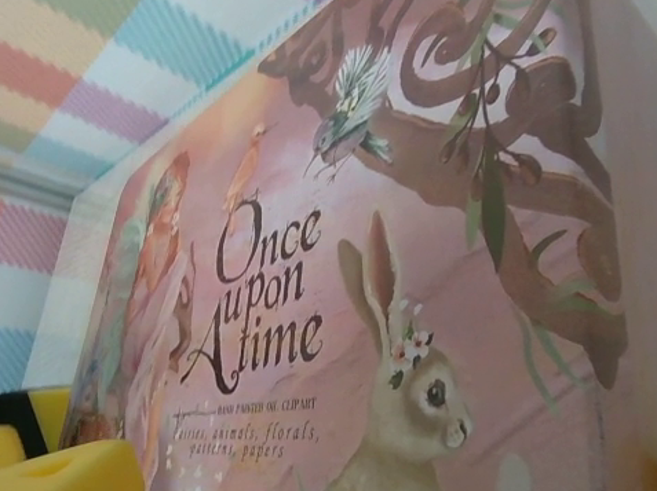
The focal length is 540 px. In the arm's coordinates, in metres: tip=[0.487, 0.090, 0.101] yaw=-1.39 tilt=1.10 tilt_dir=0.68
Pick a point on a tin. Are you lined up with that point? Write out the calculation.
Tin: pixel (413, 274)
Going straight down, the gripper lands at: (407, 466)
Offset right in the picture: about 0.004 m
Offset up in the picture: about 0.035 m
Picture right, in the arm's axes = (cos(yaw), sin(yaw)) = (cos(-1.39), sin(-1.39)) = (0.180, -0.984)
Picture up, in the arm's axes = (-sin(yaw), cos(yaw)) = (0.984, 0.180)
Move = offset right * picture right + offset up * picture up = 0.004 * (0.180, -0.984) + 0.035 * (0.984, 0.180) = (0.035, 0.002) m
New position = tip + move = (0.487, 0.090) + (0.035, 0.002) = (0.522, 0.092) m
Distance to move = sqrt(0.035^2 + 0.002^2) = 0.035 m
Lined up (within 0.02 m)? 0.035 >= 0.02, so no
